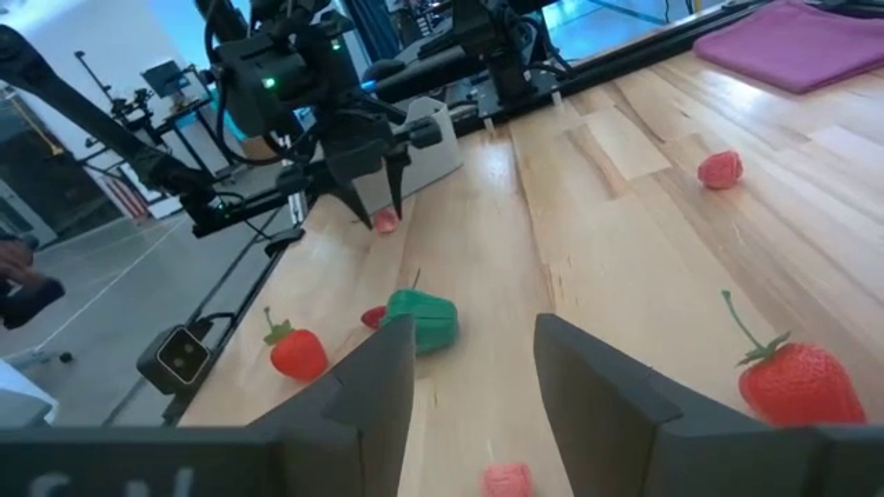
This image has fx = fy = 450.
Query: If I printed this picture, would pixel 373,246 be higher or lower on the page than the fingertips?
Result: Pixel 373,246 is higher in the picture.
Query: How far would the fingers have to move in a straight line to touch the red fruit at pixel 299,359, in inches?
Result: Measured at the fingertips, my distance to the red fruit at pixel 299,359 is 11.0 in.
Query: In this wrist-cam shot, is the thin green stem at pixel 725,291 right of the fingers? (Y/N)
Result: Y.
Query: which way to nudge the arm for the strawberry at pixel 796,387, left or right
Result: Horizontally, the strawberry at pixel 796,387 is offset from the gripper to the right.
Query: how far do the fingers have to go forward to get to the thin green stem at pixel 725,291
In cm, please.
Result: The gripper's remaining advance to be level with the thin green stem at pixel 725,291 is 15.0 cm.
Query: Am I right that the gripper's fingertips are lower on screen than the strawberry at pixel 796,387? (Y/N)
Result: N.
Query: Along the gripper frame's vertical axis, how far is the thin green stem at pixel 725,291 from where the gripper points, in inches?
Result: The gripper's vertical error to the thin green stem at pixel 725,291, expressed in its own frame, is 2.5 in down.
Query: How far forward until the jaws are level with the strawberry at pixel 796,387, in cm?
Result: The strawberry at pixel 796,387 lies ahead of the gripper tips, along the gripper axis, by 5.2 cm.
